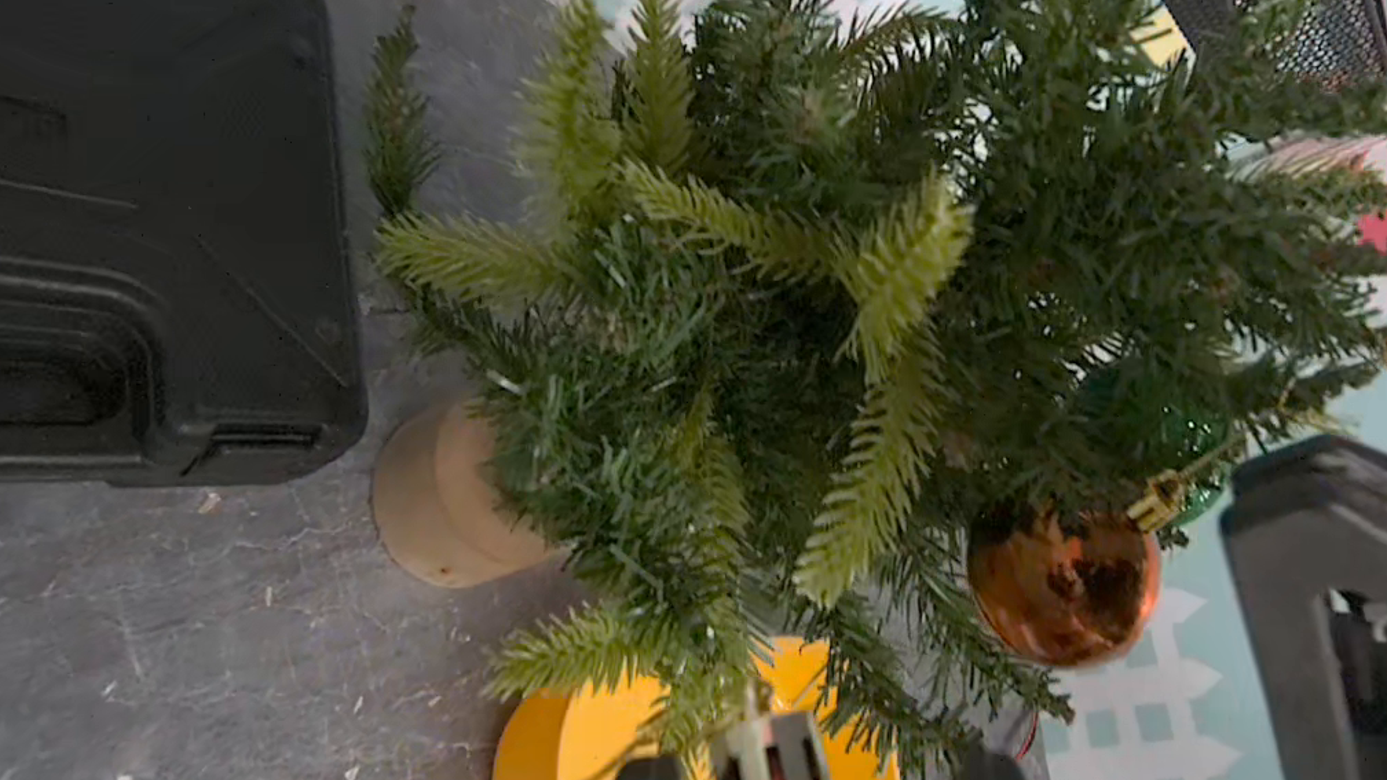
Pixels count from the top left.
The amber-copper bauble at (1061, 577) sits 22cm from the camera.
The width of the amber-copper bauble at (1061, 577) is 4cm.
